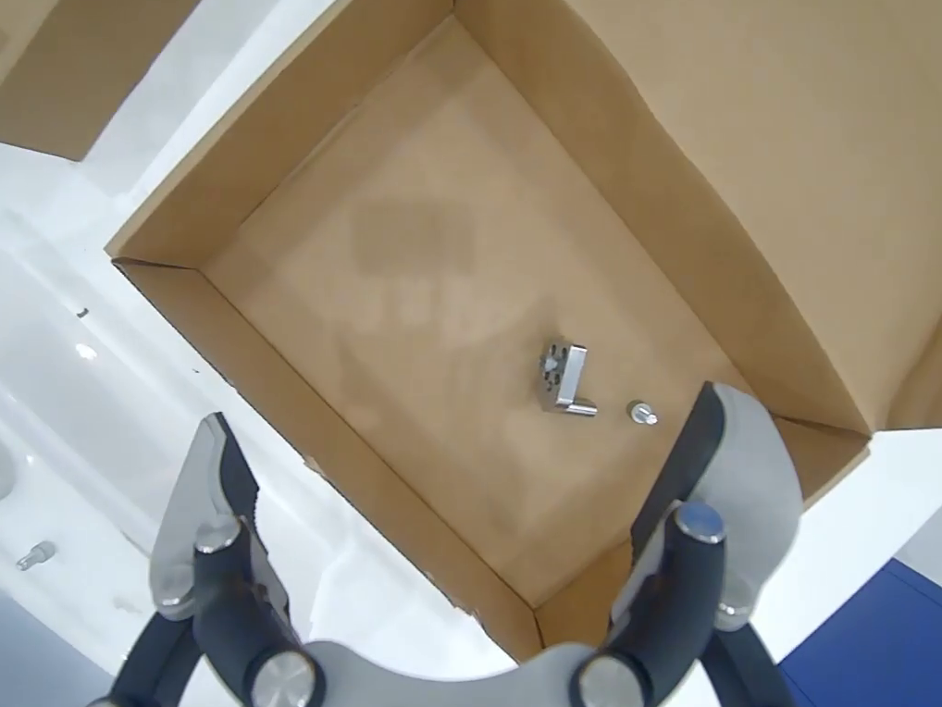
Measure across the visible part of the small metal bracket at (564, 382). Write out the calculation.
Actual size ≈ 4.3 cm
Endpoints: (556, 339), (570, 413)
Size in the image = √((570 − 556)² + (413 − 339)²) = 75 px
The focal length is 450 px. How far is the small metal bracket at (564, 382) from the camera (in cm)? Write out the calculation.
Depth = focal length × actual size ÷ size in the image = 450 × 4.3 ÷ 75 = 25.8 cm
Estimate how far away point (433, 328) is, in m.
0.261
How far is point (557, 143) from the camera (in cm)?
24.5
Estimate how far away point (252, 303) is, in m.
0.254
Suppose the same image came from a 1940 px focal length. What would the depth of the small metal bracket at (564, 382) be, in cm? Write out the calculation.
Depth = focal length × actual size ÷ size in the image = 1940 × 4.3 ÷ 75 = 111.2 cm
